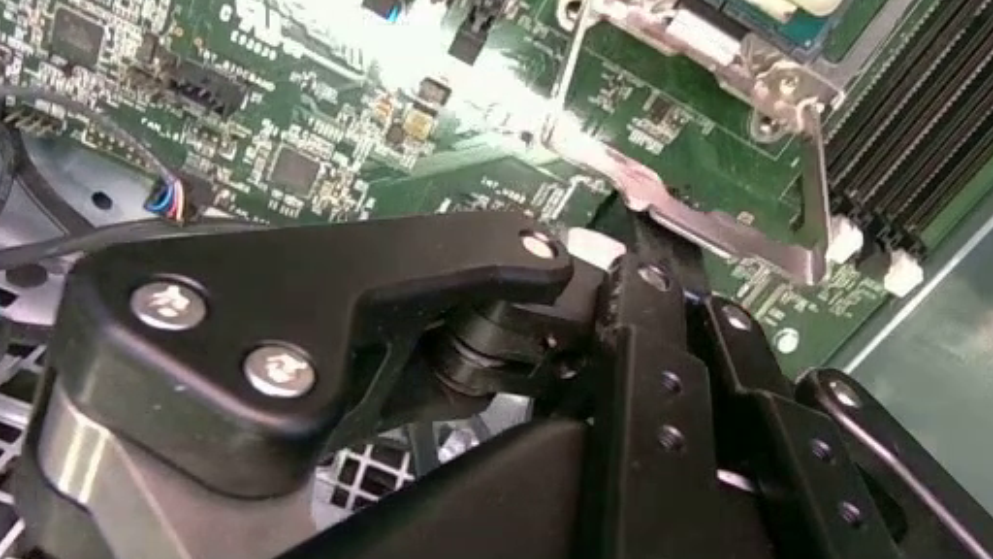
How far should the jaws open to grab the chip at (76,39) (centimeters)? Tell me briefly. The physical width of the chip at (76,39) comes out to 1.2 cm.
